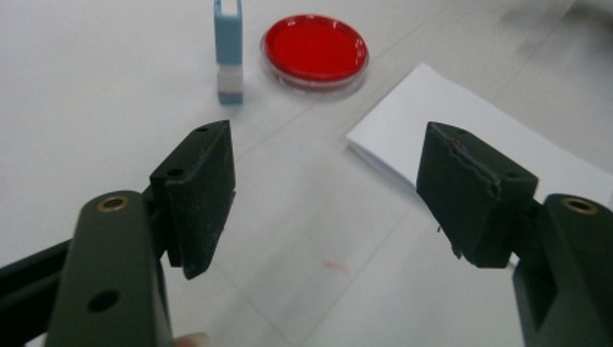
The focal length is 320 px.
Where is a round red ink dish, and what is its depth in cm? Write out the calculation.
Location: (314, 46)
Opposite edges: (262, 52), (367, 52)
Size in pixels = 367 - 262 = 105 px
Actual size: about 7.7 cm
Distance = focal length * actual size / size in pixels = 320 * 7.7 / 105 = 23.5 cm
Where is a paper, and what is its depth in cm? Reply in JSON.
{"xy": [427, 99], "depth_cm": 21.8}
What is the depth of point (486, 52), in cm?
27.3
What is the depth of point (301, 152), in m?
0.192
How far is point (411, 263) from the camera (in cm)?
16.0
